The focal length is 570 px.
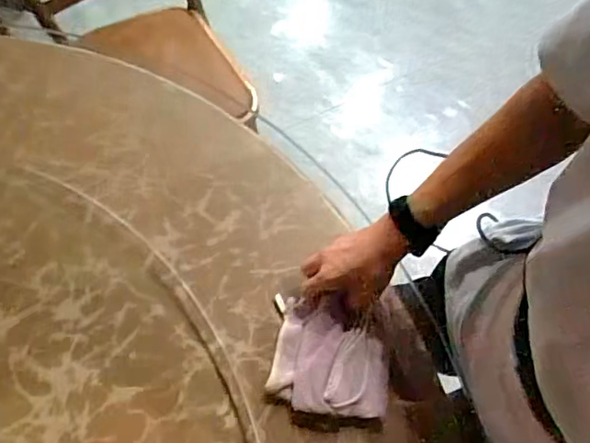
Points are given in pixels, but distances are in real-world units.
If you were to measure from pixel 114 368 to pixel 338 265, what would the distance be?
0.307m

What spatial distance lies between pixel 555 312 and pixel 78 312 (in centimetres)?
56.1

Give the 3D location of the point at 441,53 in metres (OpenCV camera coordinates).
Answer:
(0.519, -0.594, 2.002)

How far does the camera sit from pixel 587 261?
1.326 ft

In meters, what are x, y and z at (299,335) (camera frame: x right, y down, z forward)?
(0.005, 0.138, 0.684)

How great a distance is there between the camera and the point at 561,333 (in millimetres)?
449

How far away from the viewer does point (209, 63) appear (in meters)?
1.540

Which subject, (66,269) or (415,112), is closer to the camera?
(66,269)

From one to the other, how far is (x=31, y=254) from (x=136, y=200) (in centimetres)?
15.4

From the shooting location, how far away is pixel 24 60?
0.879 metres

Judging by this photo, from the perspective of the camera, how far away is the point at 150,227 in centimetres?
76.2

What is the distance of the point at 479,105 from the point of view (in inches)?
73.52

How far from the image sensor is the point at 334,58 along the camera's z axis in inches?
80.90

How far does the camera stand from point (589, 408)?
0.430m

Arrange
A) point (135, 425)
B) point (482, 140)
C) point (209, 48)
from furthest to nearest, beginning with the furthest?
point (209, 48) > point (135, 425) > point (482, 140)

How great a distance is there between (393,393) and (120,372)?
13.16 inches

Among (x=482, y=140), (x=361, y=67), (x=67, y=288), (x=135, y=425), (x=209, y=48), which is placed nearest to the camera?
(x=482, y=140)

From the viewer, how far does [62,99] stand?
0.850m

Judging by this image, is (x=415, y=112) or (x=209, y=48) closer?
(x=209, y=48)

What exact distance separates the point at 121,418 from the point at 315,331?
252mm

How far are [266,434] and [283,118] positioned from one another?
1390 mm

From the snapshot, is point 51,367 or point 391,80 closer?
point 51,367

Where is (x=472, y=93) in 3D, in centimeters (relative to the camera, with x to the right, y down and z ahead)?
(59.6, -43.0, 189.4)
